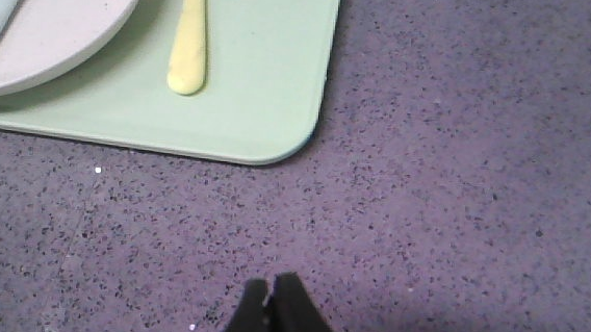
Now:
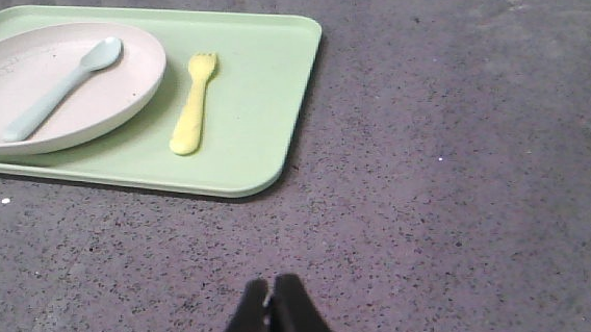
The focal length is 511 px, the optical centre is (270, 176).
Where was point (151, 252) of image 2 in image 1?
[159, 240]
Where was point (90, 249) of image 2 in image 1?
[83, 234]
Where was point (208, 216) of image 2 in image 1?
[225, 188]
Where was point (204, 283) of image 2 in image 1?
[228, 286]
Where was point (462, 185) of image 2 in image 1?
[545, 143]
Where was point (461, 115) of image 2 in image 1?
[546, 29]
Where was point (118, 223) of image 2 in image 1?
[113, 196]
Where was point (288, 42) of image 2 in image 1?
out of view
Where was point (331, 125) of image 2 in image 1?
[375, 45]
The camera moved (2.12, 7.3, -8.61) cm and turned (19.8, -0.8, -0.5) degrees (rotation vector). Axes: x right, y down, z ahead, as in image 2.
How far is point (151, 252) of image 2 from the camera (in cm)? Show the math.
In image 1: (159, 240)
Lens distortion: small
Corrected for the turn = (159, 240) rotated by (-19.8, 0.8, 0.5) degrees = (153, 434)
Disparity in y = 434 − 252 = 182 px
Pixels from centre = 434 − 176 = 258 px
Depth = (focal length × move down − pixels from centre × move ahead) / disparity = (511 × 7.3 − 258 × (-8.61)) / 182 = (3730.3 − (-2221.38)) / 182 = 5951.68 / 182 = 32.7 cm
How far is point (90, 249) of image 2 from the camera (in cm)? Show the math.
In image 1: (83, 234)
Lens distortion: small
Corrected for the turn = (83, 234) rotated by (-19.8, 0.8, 0.5) degrees = (70, 426)
Disparity in y = 426 − 249 = 177 px
Pixels from centre = 426 − 176 = 250 px
Depth = (focal length × move down − pixels from centre × move ahead) / disparity = (511 × 7.3 − 250 × (-8.61)) / 177 = (3730.3 − (-2152.5)) / 177 = 5882.8 / 177 = 33.2 cm
